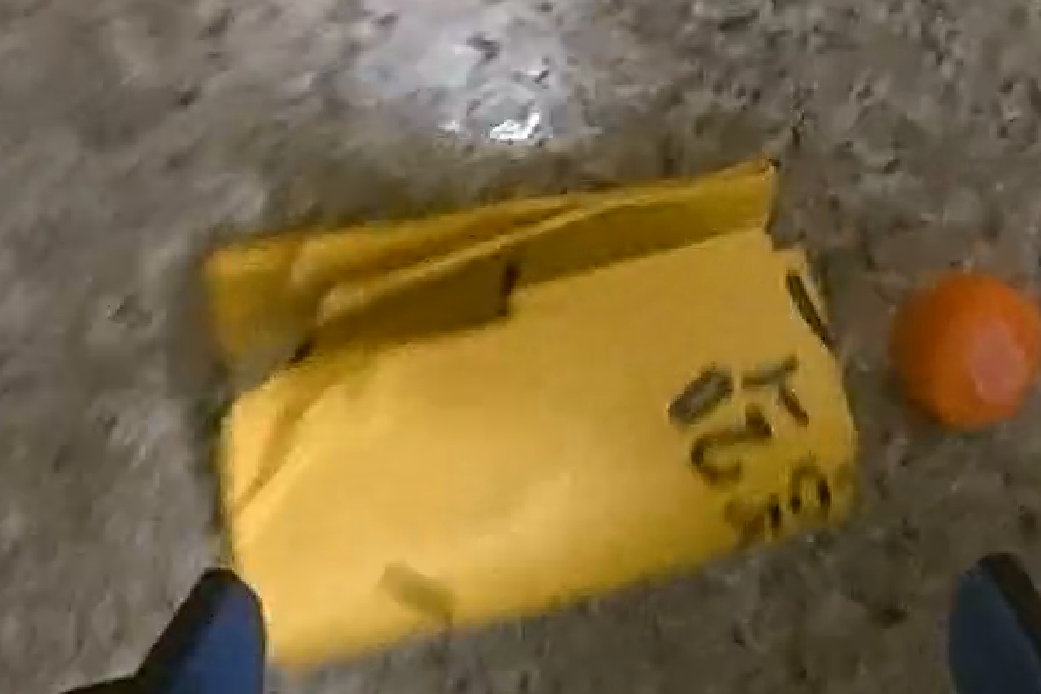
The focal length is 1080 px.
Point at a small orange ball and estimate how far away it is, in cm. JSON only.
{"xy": [966, 349], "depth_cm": 18.4}
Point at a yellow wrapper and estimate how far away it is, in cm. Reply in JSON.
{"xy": [639, 365], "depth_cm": 13.8}
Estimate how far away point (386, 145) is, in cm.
15.6
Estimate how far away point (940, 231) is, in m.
0.192
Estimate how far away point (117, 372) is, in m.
0.153
